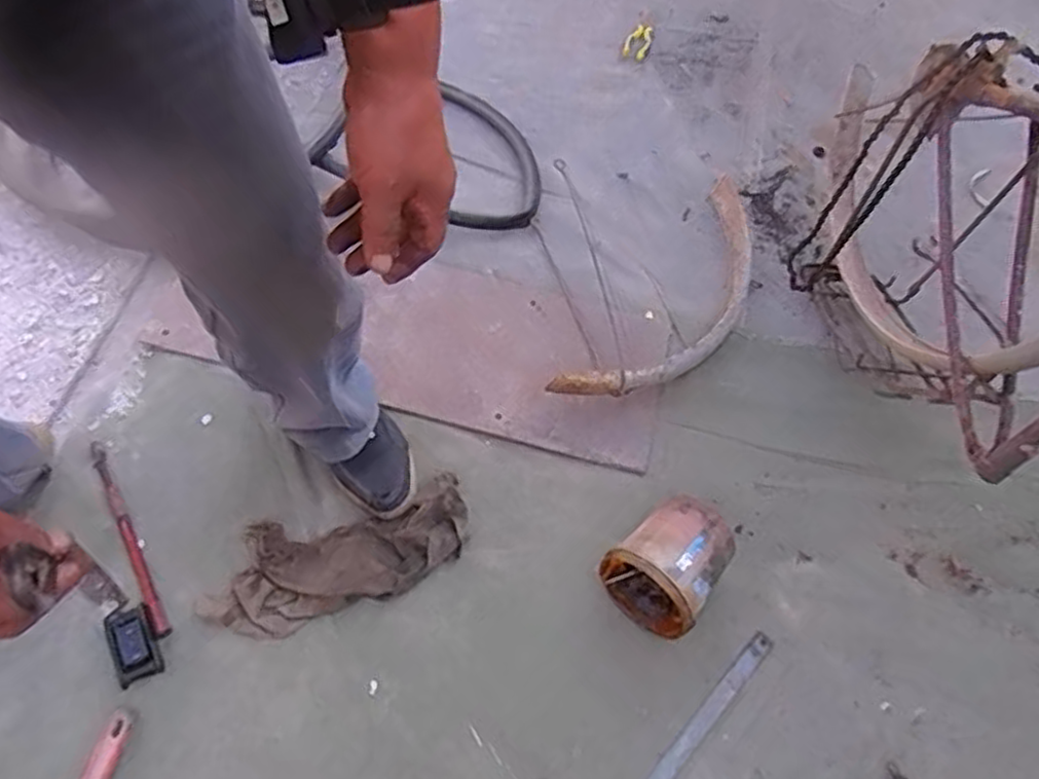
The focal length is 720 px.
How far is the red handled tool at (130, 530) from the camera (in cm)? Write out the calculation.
Opposite edges: (94, 442), (164, 638)
Actual size across the line of sight ≈ 26.1 cm
Size in the image = √((164 − 94)² + (638 − 442)²) = 208 px
Distance from the camera = focal length × actual size / size in the image = 720 × 26.1 / 208 = 90.3 cm
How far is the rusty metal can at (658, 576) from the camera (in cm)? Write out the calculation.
Opposite edges: (624, 614), (721, 517)
Actual size across the line of sight ≈ 16.9 cm
Size in the image = √((721 − 624)² + (614 − 517)²) = 137 px
Distance from the camera = focal length × actual size / size in the image = 720 × 16.9 / 137 = 88.8 cm
